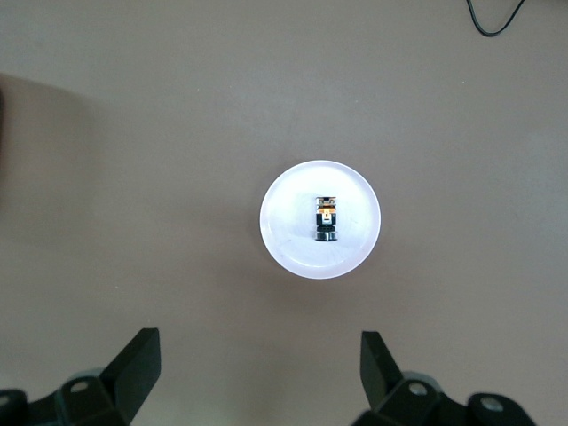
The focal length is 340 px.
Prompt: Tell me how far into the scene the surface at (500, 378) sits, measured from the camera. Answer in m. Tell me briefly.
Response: Approximately 0.573 meters.

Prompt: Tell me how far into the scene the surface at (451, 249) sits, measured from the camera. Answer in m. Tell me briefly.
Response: Approximately 0.545 meters.

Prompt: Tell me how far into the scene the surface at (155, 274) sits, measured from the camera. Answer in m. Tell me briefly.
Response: Approximately 0.561 meters.

